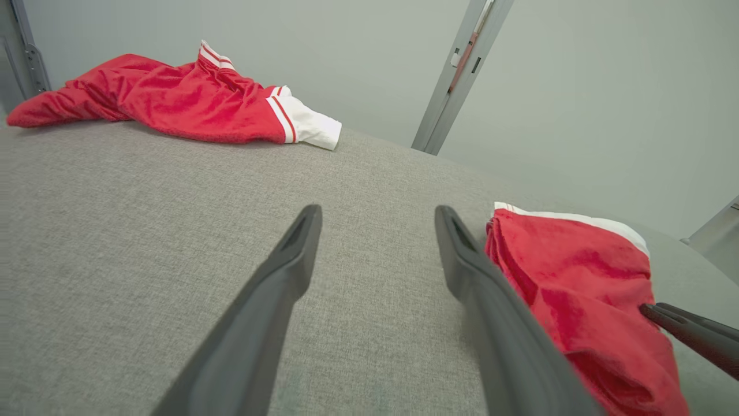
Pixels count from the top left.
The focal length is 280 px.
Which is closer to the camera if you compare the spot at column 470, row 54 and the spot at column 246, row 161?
The spot at column 246, row 161
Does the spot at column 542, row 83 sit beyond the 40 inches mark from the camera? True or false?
False
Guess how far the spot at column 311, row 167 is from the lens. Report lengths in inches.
12.0 inches
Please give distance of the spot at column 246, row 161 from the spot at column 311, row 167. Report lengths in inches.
2.6 inches
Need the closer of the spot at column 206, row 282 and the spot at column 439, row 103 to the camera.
The spot at column 206, row 282
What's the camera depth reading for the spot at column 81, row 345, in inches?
5.4 inches
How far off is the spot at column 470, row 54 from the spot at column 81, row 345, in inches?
28.8 inches
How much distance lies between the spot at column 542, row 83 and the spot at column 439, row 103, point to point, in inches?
9.4 inches
